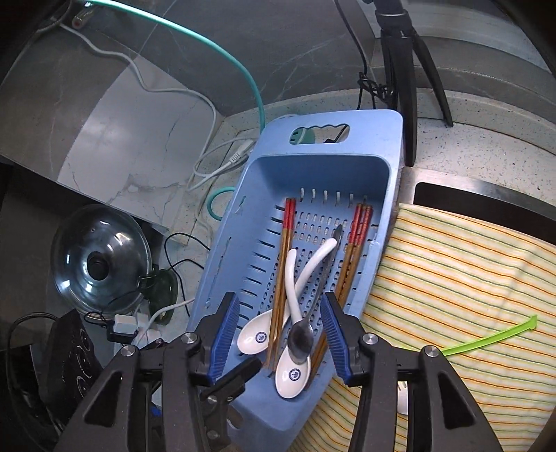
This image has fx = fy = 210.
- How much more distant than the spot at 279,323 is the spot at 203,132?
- 7.0 in
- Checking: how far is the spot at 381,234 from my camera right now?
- 5.7 in
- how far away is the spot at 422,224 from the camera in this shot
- 6.4 in
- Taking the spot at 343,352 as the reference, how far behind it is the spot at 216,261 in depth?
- 6.7 in
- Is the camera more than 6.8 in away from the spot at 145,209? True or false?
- True
